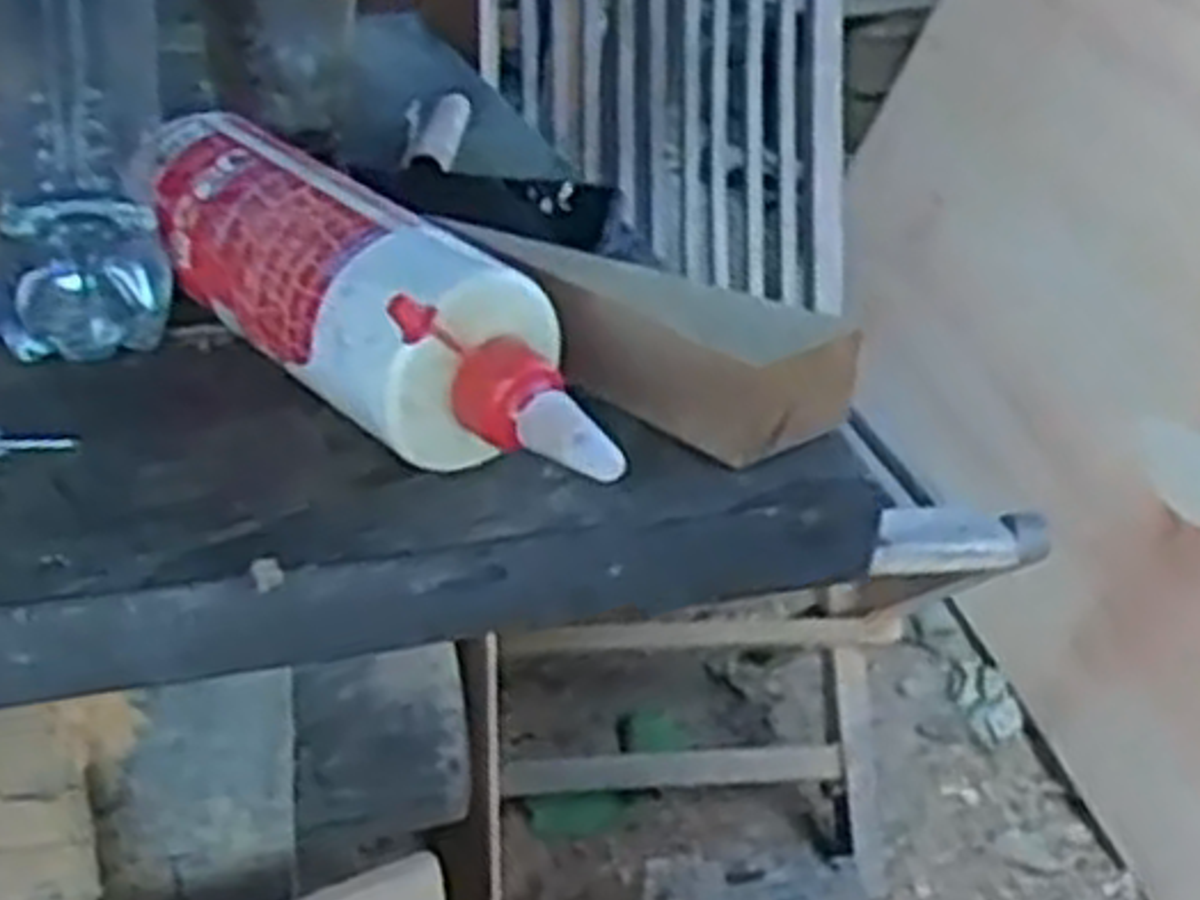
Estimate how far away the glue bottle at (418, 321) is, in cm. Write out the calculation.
Edges: (155, 155), (627, 471)
True size: about 18.3 cm
Apparent size = sqrt((627 - 155)^2 + (471 - 155)^2) = 568 px
Focal length: about 1600 px
Depth = focal length * true size / apparent size = 1600 * 18.3 / 568 = 51.5 cm
